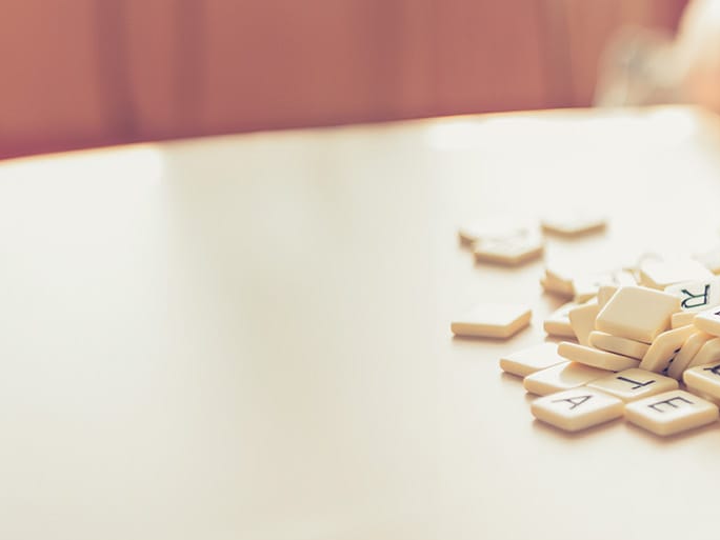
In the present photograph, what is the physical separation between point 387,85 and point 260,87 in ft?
0.57

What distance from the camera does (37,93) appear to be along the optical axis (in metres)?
2.19

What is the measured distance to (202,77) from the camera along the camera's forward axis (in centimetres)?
220

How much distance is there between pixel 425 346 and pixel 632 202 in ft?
0.85

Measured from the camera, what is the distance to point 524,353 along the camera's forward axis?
0.58m

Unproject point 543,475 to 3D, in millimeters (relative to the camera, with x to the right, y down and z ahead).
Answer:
(55, 61, 482)

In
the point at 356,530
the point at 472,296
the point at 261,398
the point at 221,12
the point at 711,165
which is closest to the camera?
the point at 356,530

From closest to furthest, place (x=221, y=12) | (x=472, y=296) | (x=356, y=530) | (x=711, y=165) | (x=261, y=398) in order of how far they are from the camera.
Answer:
(x=356, y=530), (x=261, y=398), (x=472, y=296), (x=711, y=165), (x=221, y=12)

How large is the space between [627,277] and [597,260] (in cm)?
7

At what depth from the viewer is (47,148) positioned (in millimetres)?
2264

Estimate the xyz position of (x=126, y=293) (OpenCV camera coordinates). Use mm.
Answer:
(-95, 9, 673)

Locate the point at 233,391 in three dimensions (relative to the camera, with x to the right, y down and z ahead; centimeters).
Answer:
(-4, 4, 56)

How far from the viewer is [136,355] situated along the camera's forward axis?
60 cm

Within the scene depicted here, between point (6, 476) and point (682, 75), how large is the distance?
2.43ft

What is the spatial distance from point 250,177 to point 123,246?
0.14m

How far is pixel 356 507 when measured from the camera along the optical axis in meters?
0.46

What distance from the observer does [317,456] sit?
500mm

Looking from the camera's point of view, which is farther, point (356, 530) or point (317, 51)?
point (317, 51)

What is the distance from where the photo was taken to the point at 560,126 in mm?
996

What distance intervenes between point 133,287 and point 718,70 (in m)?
0.49

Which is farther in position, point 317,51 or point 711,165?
point 317,51

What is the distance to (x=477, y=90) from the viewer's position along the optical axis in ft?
7.28

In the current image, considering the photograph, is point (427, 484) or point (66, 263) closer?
point (427, 484)
